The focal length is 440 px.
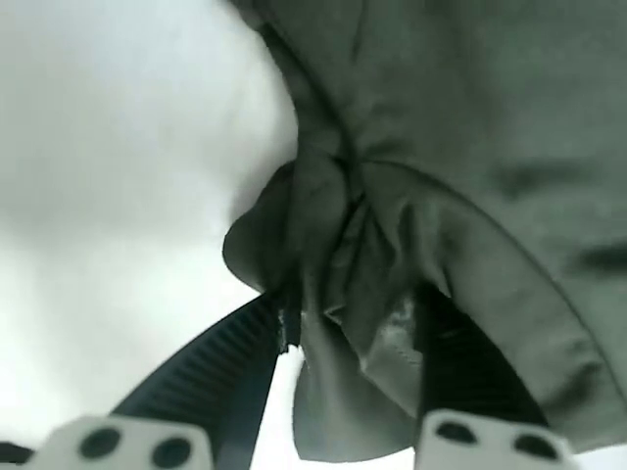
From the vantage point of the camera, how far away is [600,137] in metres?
0.12

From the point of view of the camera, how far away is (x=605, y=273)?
0.13 metres

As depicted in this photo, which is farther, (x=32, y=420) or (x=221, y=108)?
(x=32, y=420)

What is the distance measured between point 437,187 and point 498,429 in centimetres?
6.8

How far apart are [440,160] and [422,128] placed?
10 millimetres

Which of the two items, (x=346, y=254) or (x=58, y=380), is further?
(x=58, y=380)

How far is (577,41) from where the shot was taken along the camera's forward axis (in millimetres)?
108

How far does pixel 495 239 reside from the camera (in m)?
0.13

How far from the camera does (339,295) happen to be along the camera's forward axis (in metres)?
0.13

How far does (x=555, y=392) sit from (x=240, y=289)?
10.8 centimetres

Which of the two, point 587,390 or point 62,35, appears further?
point 587,390

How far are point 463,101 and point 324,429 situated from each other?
0.389 ft

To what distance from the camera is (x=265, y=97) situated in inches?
4.71

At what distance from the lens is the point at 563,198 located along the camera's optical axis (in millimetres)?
124

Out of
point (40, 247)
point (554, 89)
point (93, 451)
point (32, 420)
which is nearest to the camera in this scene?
point (93, 451)

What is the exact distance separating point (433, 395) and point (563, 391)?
0.09m

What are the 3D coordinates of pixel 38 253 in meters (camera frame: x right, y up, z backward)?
(-0.090, -0.006, -0.140)

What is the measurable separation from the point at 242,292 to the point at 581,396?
115 millimetres

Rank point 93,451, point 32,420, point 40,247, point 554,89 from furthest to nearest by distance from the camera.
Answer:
point 32,420 > point 40,247 > point 554,89 > point 93,451

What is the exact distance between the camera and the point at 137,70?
0.12 meters

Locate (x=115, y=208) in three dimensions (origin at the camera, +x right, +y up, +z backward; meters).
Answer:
(-0.063, 0.008, -0.133)

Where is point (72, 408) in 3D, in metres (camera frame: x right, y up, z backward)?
(-0.094, -0.065, -0.166)

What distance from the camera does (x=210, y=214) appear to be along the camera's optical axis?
0.13 m
